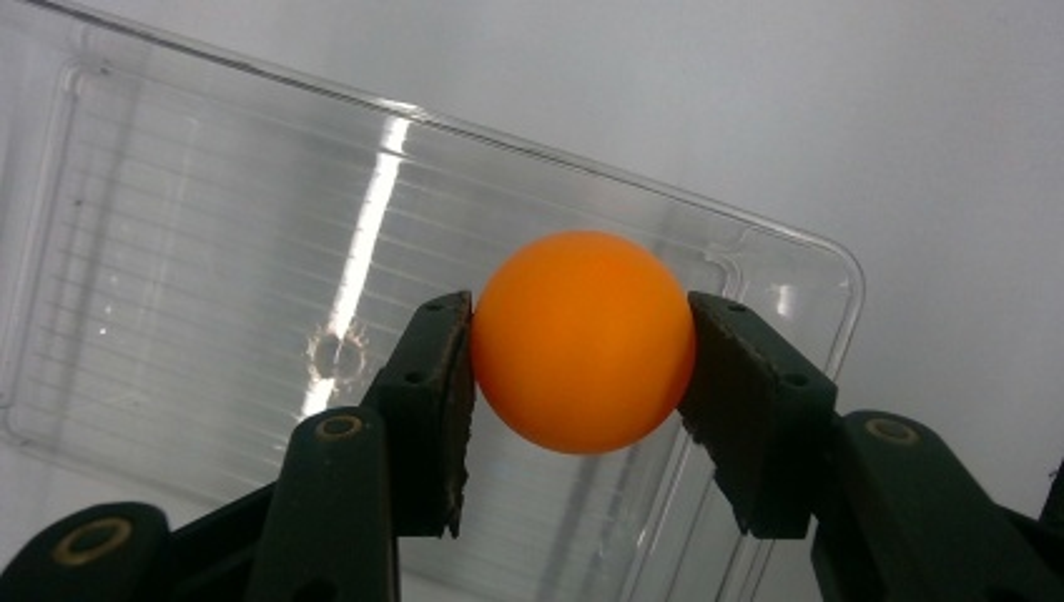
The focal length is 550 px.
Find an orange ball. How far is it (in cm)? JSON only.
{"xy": [580, 344], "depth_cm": 7.6}
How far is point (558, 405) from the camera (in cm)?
7.7
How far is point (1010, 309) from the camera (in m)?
0.188
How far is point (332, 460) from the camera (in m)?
0.058
